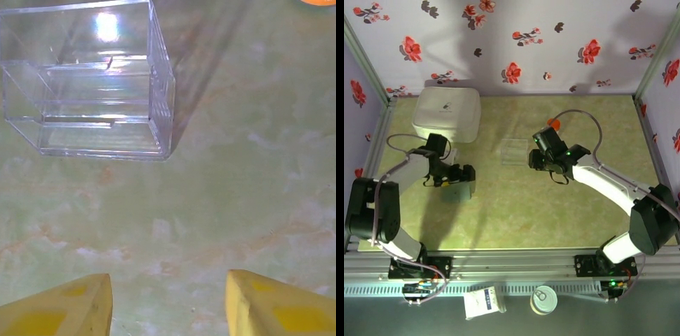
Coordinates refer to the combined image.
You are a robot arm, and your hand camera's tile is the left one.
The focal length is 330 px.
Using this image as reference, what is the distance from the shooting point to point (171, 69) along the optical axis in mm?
231

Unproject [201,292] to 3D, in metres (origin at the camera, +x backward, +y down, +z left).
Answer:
(-0.220, 0.081, -0.022)

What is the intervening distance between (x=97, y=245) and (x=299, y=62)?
0.616 ft

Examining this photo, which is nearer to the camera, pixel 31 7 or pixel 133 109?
pixel 133 109

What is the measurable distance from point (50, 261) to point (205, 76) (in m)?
0.18

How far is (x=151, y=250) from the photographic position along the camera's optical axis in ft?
0.76

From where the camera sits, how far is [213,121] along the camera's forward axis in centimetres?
23.0

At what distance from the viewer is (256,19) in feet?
0.76

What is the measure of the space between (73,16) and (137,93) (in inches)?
3.49

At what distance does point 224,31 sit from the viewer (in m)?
0.23

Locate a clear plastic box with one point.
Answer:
[87,80]

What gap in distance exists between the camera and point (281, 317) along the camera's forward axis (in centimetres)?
6.9

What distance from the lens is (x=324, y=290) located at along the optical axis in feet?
0.67

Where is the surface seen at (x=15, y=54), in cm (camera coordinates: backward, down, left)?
(-27.4, -9.6, 12.9)

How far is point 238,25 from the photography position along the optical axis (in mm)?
233

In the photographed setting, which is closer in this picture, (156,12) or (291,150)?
(291,150)

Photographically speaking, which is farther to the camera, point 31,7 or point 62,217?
point 31,7

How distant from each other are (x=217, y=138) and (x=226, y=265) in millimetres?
84
